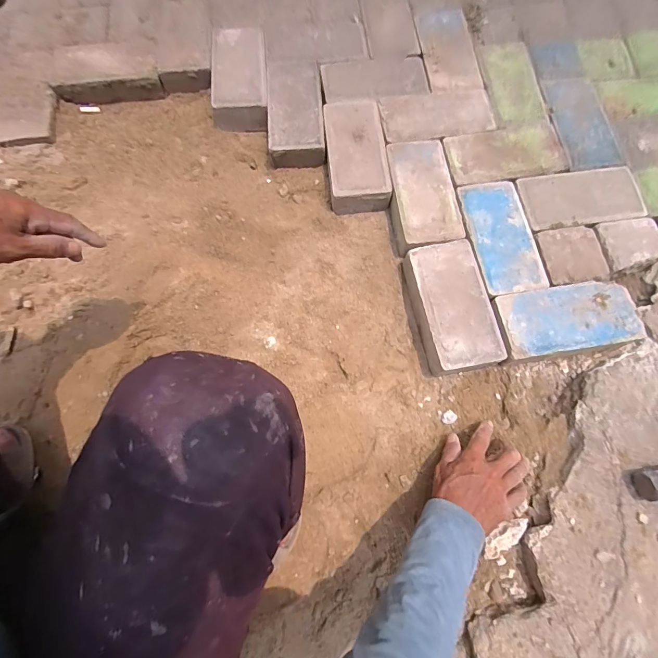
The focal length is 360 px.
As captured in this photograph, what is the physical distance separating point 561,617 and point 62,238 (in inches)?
29.52

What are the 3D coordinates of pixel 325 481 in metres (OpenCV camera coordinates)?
(-0.006, 0.234, 0.546)

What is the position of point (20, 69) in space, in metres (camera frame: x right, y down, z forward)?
(-0.611, -0.514, 0.704)

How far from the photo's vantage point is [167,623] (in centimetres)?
19.7

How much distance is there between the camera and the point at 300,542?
52.2 centimetres

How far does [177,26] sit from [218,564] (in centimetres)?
93.5

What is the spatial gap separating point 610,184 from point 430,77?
39.4cm

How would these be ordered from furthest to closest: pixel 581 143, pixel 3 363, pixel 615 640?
pixel 581 143 > pixel 3 363 > pixel 615 640

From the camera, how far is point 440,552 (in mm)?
392

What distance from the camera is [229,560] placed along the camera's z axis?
0.201 metres

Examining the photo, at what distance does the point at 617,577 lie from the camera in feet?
1.511

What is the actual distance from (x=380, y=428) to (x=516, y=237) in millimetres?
393

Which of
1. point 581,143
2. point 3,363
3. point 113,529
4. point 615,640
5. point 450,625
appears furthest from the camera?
point 581,143

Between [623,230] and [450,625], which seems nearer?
[450,625]

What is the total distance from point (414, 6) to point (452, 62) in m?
0.205

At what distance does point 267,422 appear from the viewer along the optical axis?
0.203 m

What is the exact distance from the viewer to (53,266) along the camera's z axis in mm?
627

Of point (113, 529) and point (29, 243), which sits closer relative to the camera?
point (113, 529)

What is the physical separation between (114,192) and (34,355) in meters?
0.326

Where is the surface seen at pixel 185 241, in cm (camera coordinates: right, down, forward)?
(-26.5, -16.0, 65.4)

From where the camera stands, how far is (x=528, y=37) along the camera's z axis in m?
0.787

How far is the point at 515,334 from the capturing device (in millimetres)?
545

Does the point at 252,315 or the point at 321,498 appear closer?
the point at 321,498
